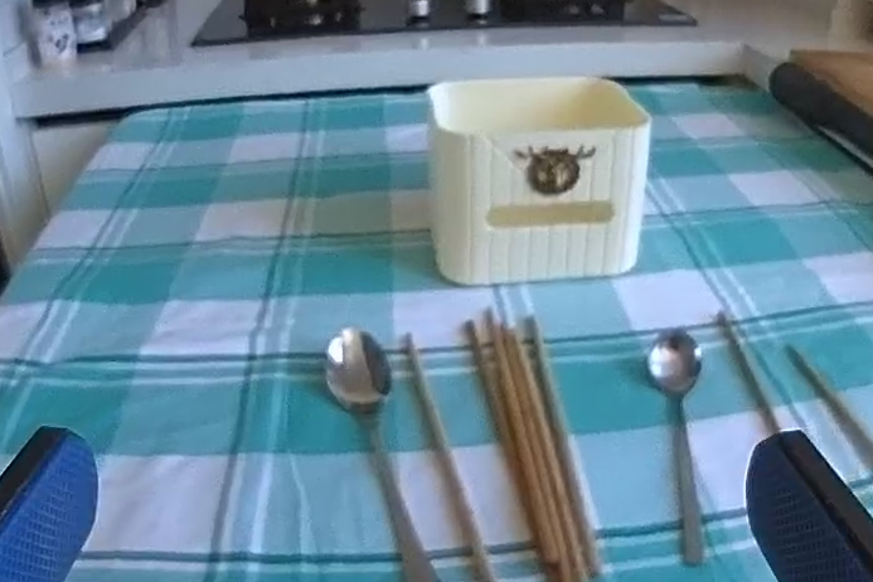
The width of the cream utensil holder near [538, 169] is 16.0 centimetres.
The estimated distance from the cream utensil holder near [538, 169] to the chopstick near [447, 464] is 22.5 centimetres.
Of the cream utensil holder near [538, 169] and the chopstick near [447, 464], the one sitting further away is the cream utensil holder.
